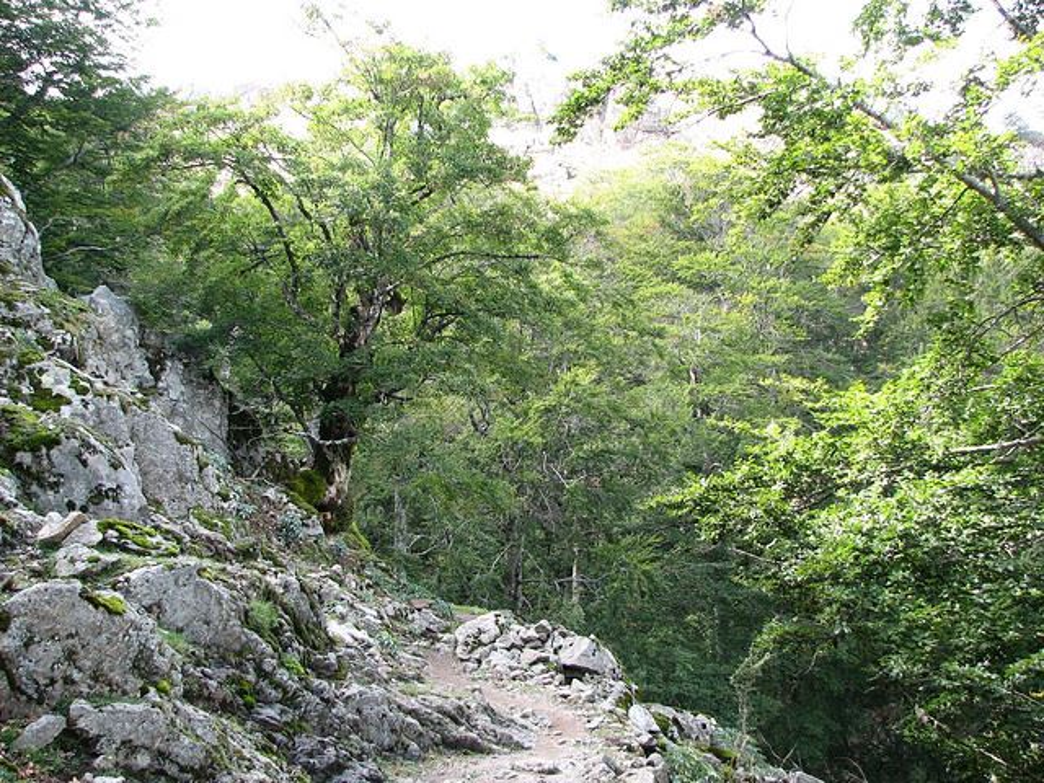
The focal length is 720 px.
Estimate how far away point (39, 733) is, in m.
2.838
